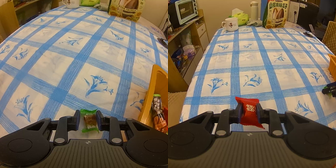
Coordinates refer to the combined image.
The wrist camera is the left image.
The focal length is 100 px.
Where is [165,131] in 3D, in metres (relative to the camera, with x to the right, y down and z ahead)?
(0.175, 0.100, 0.133)

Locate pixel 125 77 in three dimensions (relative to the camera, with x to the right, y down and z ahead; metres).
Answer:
(0.100, -0.017, 0.220)

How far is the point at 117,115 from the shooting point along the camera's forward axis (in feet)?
0.570

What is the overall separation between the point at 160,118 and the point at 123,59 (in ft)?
0.602

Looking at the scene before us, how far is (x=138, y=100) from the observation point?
0.628ft

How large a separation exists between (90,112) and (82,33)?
0.869ft

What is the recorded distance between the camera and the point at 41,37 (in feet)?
0.940

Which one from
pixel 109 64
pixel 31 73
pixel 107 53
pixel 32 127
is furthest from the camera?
pixel 107 53

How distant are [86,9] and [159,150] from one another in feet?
2.114

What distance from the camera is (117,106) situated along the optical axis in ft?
0.598

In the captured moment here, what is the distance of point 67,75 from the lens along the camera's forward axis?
211 mm

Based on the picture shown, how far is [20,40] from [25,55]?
0.117 m

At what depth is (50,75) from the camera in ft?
0.686

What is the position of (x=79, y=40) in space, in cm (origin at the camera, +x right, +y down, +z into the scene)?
(-1.5, -13.4, 27.8)

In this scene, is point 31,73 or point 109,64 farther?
point 109,64

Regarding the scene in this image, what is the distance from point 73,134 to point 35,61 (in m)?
0.198

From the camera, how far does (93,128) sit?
14.8 cm

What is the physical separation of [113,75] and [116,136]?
0.178 metres

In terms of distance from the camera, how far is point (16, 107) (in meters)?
0.166

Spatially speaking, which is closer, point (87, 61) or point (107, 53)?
point (87, 61)

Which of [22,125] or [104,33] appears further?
[104,33]

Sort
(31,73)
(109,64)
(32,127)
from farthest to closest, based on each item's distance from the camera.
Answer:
(109,64) > (31,73) > (32,127)

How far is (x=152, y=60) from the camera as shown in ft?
0.891
